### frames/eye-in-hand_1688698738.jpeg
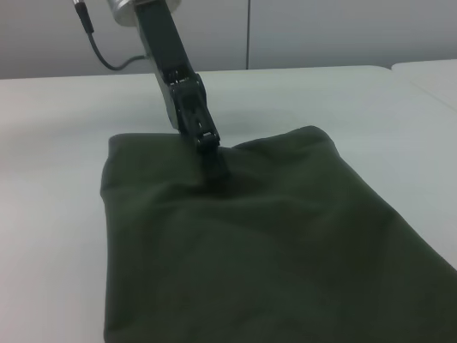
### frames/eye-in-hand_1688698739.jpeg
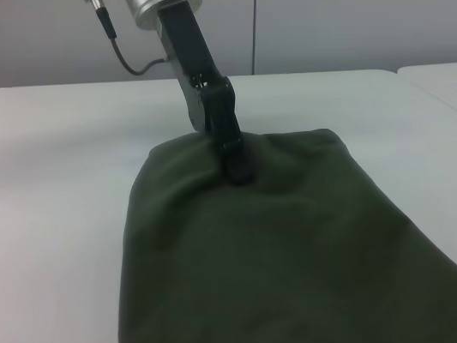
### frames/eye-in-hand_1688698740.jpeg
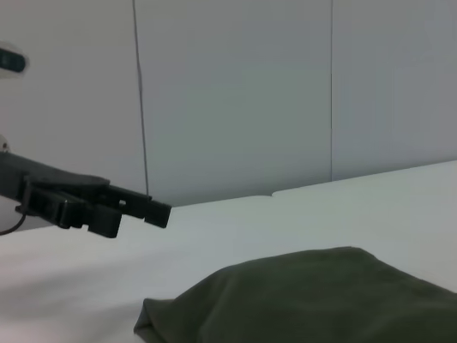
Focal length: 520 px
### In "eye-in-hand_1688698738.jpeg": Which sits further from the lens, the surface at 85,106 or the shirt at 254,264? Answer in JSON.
{"value": "surface at 85,106"}

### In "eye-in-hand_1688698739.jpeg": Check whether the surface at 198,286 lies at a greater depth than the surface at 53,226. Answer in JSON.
{"value": false}

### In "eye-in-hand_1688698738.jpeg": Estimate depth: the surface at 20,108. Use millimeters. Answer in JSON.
{"value_mm": 631}

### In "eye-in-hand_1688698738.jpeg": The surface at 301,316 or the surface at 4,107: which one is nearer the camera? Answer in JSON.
{"value": "surface at 301,316"}

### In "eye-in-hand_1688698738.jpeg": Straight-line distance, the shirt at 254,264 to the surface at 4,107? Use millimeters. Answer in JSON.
{"value_mm": 415}

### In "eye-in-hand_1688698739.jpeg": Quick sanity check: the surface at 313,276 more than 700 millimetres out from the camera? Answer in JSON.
{"value": false}

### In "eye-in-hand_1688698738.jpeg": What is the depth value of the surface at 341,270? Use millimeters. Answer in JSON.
{"value_mm": 351}

